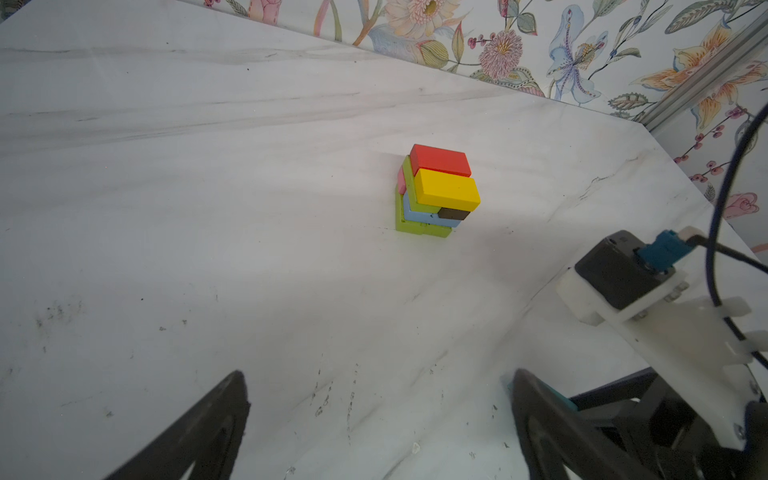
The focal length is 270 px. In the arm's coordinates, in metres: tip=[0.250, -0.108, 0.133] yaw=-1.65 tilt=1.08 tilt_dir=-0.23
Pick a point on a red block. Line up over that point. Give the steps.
Red block: pixel (428, 157)
Where the gripper would land: (331, 410)
Offset right in the picture ≈ 0.071 m
Offset up in the picture ≈ 0.202 m
Picture right, in the arm's axes = (cos(yaw), sin(yaw)) = (cos(-1.65), sin(-1.65)) = (-0.079, -0.997)
Picture up, in the arm's axes = (-sin(yaw), cos(yaw)) = (0.997, -0.079)
Move = offset right × picture right + offset up × picture up = 0.071 × (-0.079, -0.997) + 0.202 × (0.997, -0.079) = (0.196, -0.087) m
Target = tip + move = (0.250, -0.108) + (0.196, -0.087) = (0.446, -0.195) m
Length of the move = √(0.196² + (-0.087)²) = 0.214 m
Lined up already (within 0.02 m)? 0.214 ≥ 0.02, so no
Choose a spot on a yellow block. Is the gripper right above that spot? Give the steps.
Yellow block: pixel (446, 191)
Where the gripper would land: (331, 410)
Offset right in the picture ≈ 0.086 m
Offset up in the picture ≈ 0.163 m
Picture right, in the arm's axes = (cos(yaw), sin(yaw)) = (cos(-1.65), sin(-1.65)) = (-0.079, -0.997)
Picture up, in the arm's axes = (-sin(yaw), cos(yaw)) = (0.997, -0.079)
Move = offset right × picture right + offset up × picture up = 0.086 × (-0.079, -0.997) + 0.163 × (0.997, -0.079) = (0.156, -0.099) m
Target = tip + move = (0.250, -0.108) + (0.156, -0.099) = (0.406, -0.207) m
Length of the move = √(0.156² + (-0.099)²) = 0.185 m
Lined up (within 0.02 m)? 0.185 ≥ 0.02, so no
